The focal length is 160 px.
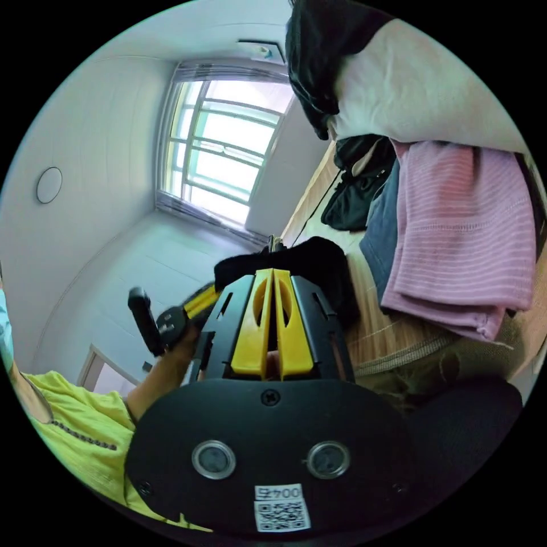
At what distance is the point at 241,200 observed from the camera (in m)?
2.580

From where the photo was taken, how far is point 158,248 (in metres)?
2.332

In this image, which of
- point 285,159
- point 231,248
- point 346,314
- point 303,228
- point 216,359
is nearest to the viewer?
point 216,359

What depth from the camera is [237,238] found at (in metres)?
3.032

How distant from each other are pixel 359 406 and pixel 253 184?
2796mm

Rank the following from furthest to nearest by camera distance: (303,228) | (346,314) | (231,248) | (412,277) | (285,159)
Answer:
(231,248) > (285,159) > (303,228) > (346,314) > (412,277)

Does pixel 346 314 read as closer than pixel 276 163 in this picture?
Yes

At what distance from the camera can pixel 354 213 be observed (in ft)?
1.181

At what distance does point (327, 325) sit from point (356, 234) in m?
0.348

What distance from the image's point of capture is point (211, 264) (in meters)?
2.584

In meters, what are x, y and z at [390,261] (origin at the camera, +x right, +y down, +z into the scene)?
(0.164, -0.025, 0.193)

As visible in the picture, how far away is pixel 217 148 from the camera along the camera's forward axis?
6.305 feet

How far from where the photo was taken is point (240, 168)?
2182 millimetres

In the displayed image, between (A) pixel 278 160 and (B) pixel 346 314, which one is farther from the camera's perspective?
(A) pixel 278 160

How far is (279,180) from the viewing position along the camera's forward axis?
7.291ft

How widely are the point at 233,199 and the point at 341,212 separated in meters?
2.630

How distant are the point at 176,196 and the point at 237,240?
155.9cm

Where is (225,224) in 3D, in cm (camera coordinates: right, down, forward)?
(-92.9, -102.6, 283.1)

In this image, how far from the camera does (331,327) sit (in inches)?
2.96

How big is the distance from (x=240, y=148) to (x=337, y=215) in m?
2.392

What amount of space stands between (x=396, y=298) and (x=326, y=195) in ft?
2.397

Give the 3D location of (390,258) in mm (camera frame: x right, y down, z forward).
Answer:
(164, -29, 191)

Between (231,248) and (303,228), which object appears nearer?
(303,228)
